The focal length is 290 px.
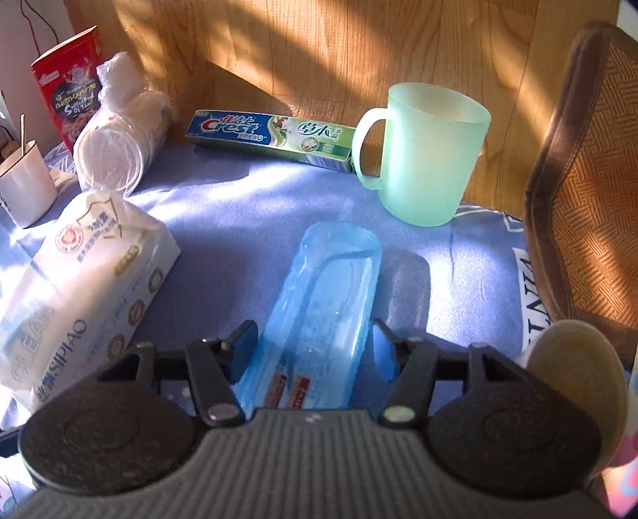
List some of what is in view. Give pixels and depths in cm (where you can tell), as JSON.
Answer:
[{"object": "woven chair", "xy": [590, 192]}, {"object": "white cup", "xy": [24, 184]}, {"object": "Crest toothpaste box", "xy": [271, 136], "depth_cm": 29.3}, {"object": "red snack pouch", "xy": [72, 96]}, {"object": "green mug", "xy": [431, 156], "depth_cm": 19.7}, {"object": "clear blue plastic case", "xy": [323, 304]}]

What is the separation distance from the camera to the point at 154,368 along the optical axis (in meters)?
0.076

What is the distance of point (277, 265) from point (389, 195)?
109 millimetres

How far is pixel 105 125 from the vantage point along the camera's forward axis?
22.7 centimetres

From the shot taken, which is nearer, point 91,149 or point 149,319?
point 149,319

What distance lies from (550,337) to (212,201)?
0.898 ft

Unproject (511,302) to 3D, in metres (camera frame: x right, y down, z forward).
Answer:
(0.146, 0.034, 0.179)

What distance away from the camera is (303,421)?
0.054 metres

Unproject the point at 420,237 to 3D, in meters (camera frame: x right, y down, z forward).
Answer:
(0.087, -0.015, 0.224)

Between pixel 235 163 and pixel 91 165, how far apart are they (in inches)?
6.53

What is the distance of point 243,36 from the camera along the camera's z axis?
10.95 inches

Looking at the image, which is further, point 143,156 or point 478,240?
point 143,156

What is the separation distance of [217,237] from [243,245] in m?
0.025

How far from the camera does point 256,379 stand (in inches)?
4.78

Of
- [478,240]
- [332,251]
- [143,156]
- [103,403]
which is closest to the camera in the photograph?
[103,403]

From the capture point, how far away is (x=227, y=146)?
311 mm

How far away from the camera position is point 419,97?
20.6 cm

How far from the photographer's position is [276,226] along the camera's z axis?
23.7 centimetres
